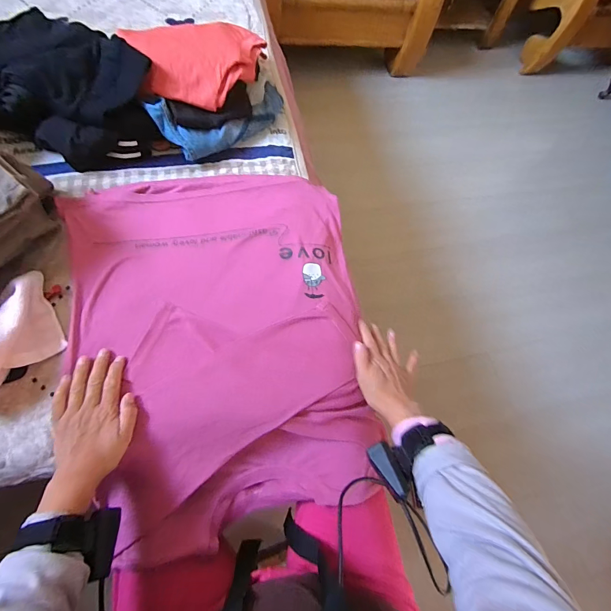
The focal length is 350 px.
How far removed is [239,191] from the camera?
0.63 meters

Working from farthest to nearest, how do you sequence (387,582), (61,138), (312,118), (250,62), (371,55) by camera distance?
(312,118) → (371,55) → (250,62) → (61,138) → (387,582)

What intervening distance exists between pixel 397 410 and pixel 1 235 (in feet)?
1.92

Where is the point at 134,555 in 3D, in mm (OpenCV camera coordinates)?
(-222, 323, 454)

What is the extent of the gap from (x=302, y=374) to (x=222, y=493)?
0.680ft

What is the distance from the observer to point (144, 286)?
0.54 m

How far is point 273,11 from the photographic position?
1281 mm

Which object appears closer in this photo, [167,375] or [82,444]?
[82,444]

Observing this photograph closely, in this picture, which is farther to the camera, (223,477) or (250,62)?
(250,62)

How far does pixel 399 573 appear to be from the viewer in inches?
19.25

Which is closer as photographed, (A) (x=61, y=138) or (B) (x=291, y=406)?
(B) (x=291, y=406)

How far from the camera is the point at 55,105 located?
0.58 metres

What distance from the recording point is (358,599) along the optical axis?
40.5 cm

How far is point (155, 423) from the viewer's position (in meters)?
0.48

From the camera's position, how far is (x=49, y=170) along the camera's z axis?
606mm

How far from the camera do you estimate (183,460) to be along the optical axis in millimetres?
491

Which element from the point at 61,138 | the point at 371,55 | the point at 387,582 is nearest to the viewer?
the point at 387,582

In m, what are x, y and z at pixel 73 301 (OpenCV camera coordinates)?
(-0.340, -0.006, 0.515)

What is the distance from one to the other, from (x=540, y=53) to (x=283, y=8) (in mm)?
1336

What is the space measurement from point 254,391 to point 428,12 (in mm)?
1665

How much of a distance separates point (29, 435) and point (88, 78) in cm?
57.1

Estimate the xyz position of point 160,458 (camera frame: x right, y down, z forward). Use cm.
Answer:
(-20.0, 21.1, 48.4)

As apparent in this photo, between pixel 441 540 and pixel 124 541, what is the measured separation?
406mm
